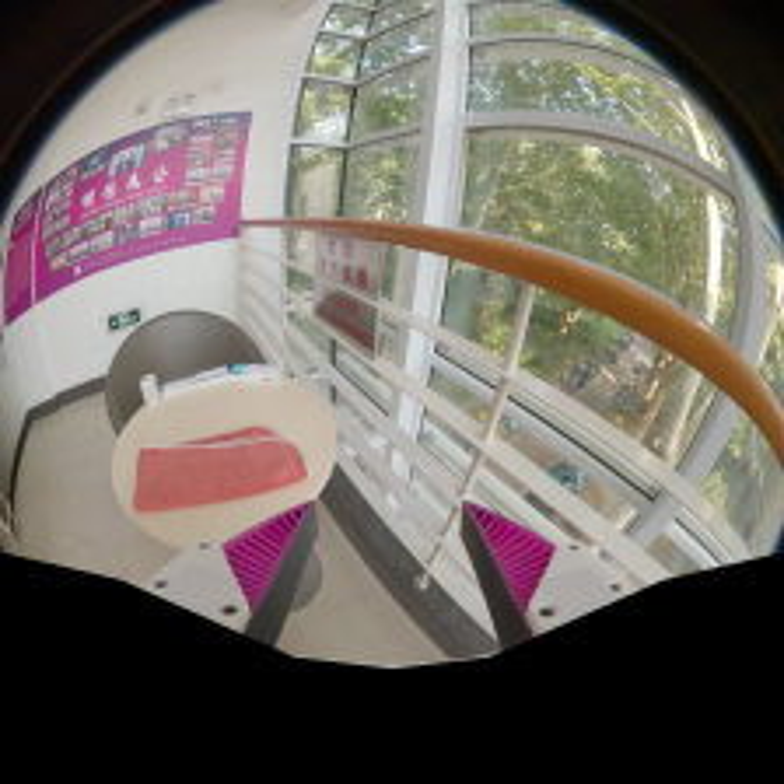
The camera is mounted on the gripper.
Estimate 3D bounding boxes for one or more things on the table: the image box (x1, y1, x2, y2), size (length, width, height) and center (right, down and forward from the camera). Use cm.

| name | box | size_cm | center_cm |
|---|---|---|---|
| red folded towel | [133, 427, 308, 511] | [38.2, 17.8, 2.7] | [-36.6, 15.3, 52.5] |

